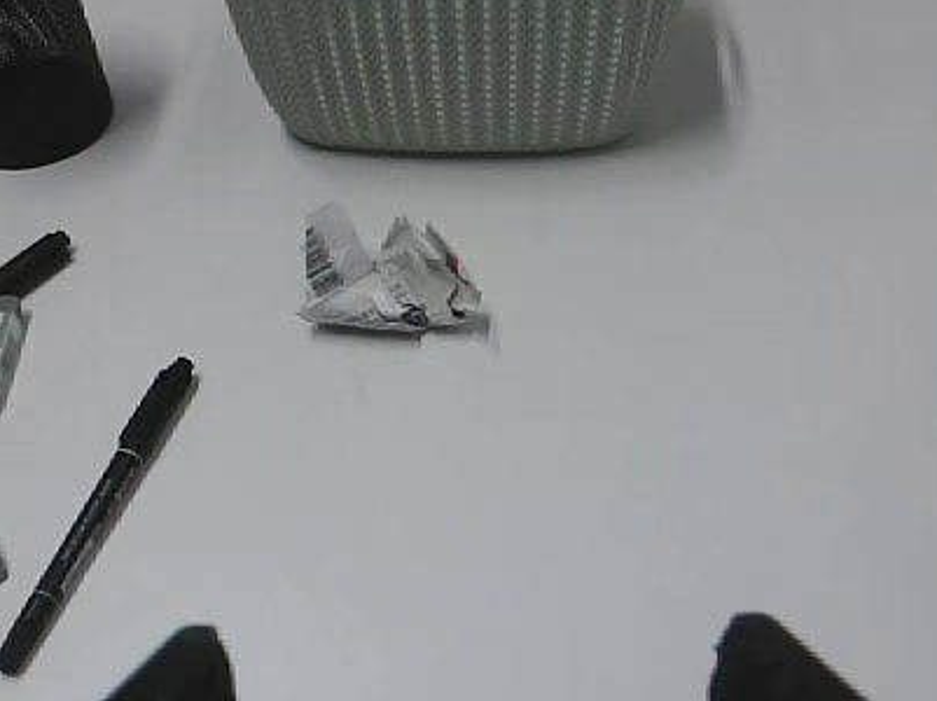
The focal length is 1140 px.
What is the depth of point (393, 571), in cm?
38.3
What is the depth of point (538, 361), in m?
0.438
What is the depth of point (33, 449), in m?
0.419
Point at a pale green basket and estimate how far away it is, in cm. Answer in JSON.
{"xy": [449, 54], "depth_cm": 46.4}
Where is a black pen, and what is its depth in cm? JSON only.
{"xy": [160, 410], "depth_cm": 41.9}
